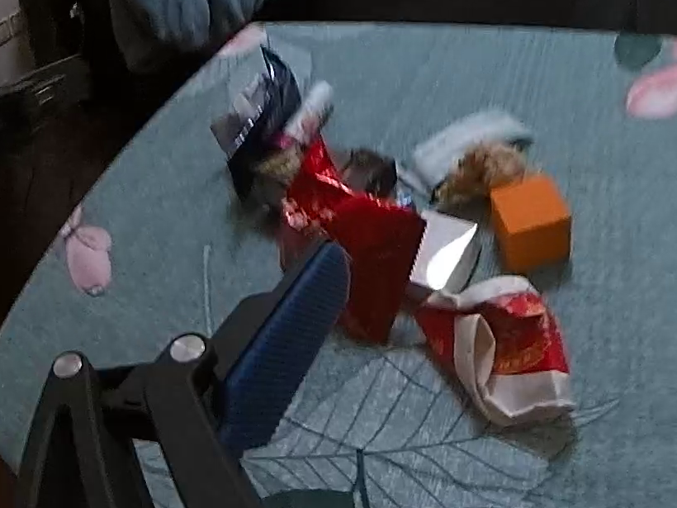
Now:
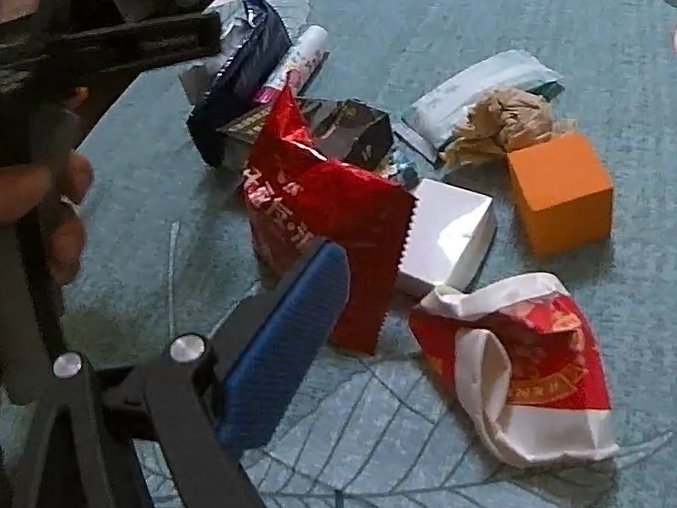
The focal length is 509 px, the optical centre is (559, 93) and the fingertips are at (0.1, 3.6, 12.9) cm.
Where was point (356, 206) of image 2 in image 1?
[381, 228]
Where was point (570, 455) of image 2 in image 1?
[540, 406]
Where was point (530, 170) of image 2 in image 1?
[507, 203]
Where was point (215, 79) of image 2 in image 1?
[246, 127]
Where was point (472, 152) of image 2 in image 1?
[461, 191]
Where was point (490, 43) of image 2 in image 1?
[473, 101]
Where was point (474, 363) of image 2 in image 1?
[469, 339]
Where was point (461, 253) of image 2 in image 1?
[455, 266]
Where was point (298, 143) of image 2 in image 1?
[330, 179]
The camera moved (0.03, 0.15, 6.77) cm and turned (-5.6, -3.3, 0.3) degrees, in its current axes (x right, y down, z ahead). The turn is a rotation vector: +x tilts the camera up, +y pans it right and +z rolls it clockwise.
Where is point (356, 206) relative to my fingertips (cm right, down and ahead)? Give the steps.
In image 1: (381, 228)
Lens distortion: noticeable, but triangulation still works here
With the camera's turn undone = (381, 228) rotated by (5.6, 3.3, -0.3) degrees = (417, 175)
Disparity in x = 417 − 356 = 61 px
Pixels from centre = 417 − 559 = -142 px
Depth = (focal length × move right − pixels from centre × move ahead) / disparity = (509 × 0.03 − (-142) × 6.77) / 61 = (15.27 − (-961.34)) / 61 = 976.61 / 61 = 16.0 cm
Right of the camera ≈ -6.9 cm
Down from the camera ≈ 3.8 cm
Offset = (right, down, depth) − fingertips = (-6.9, 3.8, 16.0) − (0.1, 3.6, 12.9) = (-7.0, 0.2, 3.1) cm
Would the fingertips close on that exact spot? no
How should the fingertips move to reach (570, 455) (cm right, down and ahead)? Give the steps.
In image 1: (540, 406)
Lens distortion: too large to triangulate
Estimated depth ≈ 12.5 cm
Right of the camera ≈ 0.4 cm
Down from the camera ≈ 10.9 cm
Offset = (right, down, depth) − fingertips = (0.4, 10.9, 12.5) − (0.1, 3.6, 12.9) = (0.3, 7.3, -0.4) cm
Would the fingertips close on that exact spot? no
